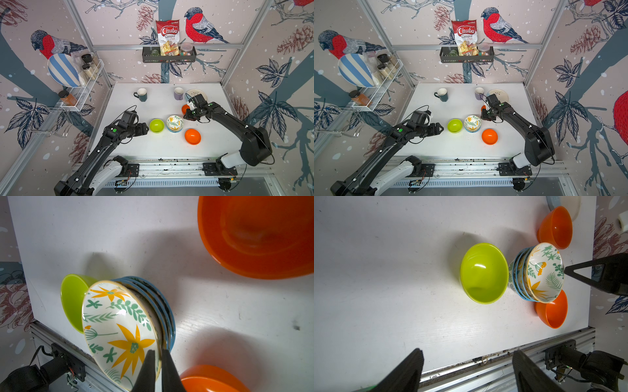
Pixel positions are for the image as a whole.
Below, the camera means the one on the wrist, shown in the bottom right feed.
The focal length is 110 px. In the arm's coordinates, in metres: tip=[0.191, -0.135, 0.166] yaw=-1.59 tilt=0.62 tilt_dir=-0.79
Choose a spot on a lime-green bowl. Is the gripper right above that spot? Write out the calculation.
Lime-green bowl: pixel (483, 273)
Going straight down, the gripper lands at: (437, 315)
Error right in the image ~ 0.103 m
Error up in the image ~ 0.085 m
Image right, in the arm's axes = (cos(yaw), sin(yaw)) = (cos(-1.59), sin(-1.59)) = (-0.019, -1.000)
Image up, in the arm's axes = (-sin(yaw), cos(yaw)) = (1.000, -0.019)
Move = error right * image right + error up * image up = 0.103 * (-0.019, -1.000) + 0.085 * (1.000, -0.019) = (0.083, -0.105) m
Goal = tip + move = (0.191, -0.135) + (0.083, -0.105) = (0.274, -0.240) m
Length of the move = sqrt(0.083**2 + (-0.105)**2) = 0.134 m
Lined up (within 0.02 m)? 0.134 >= 0.02, so no
